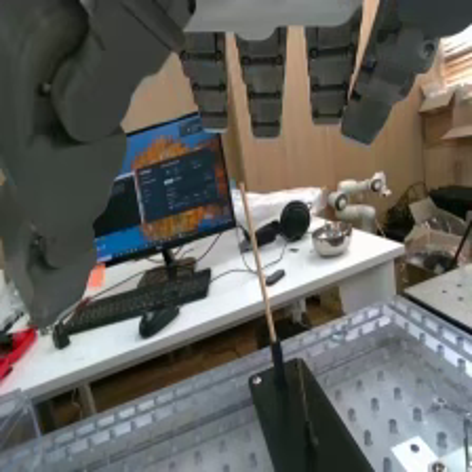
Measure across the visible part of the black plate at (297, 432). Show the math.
Actual span ≈ 6.9 cm
Opposite edges: (267, 452), (333, 410)
Span in the image = √((333 − 267)² + (452 − 410)²) = 78 px
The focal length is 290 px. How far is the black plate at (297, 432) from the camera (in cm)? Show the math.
Depth = focal length × actual span ÷ span in the image = 290 × 6.9 ÷ 78 = 25.7 cm
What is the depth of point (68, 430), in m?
0.356
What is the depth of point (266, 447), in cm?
26.5
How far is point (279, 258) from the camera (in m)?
0.903
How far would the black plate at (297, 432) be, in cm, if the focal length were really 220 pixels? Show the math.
Depth = focal length × actual span ÷ span in the image = 220 × 6.9 ÷ 78 = 19.5 cm
